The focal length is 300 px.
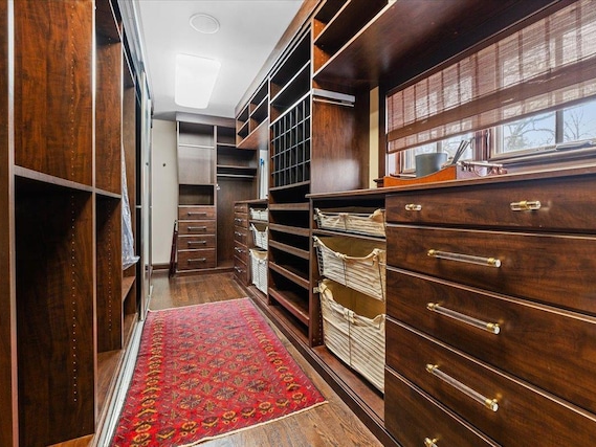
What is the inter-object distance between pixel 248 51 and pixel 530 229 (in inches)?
110

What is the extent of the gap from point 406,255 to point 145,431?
1.31 m

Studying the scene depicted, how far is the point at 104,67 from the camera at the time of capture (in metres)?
1.64

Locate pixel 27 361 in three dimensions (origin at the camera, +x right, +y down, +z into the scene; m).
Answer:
(-0.90, 0.46, 1.03)

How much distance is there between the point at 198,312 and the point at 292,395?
4.90ft

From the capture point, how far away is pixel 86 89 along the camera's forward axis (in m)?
1.09

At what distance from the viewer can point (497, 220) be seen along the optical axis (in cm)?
78

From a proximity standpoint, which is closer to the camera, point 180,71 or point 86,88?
point 86,88

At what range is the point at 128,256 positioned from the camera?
1977 mm

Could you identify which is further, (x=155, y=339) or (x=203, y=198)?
(x=203, y=198)

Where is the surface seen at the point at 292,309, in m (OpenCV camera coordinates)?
(-0.04, 0.63, 2.24)

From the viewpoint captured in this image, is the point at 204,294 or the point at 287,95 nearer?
the point at 287,95

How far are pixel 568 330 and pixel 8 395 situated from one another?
1135 millimetres

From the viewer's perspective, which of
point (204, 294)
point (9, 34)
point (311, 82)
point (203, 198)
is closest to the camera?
point (9, 34)

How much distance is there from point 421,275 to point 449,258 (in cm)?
15

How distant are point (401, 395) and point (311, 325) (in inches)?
34.5

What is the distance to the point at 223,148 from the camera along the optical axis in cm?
491

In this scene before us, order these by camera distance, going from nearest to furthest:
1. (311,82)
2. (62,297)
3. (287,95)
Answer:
(62,297) < (311,82) < (287,95)

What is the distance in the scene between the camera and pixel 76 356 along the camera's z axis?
1097 mm

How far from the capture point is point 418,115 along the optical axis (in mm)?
1674

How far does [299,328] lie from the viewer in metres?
2.24

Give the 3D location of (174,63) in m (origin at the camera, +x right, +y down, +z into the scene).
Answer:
(-1.20, -1.56, 3.00)

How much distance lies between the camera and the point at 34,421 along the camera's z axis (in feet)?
3.43
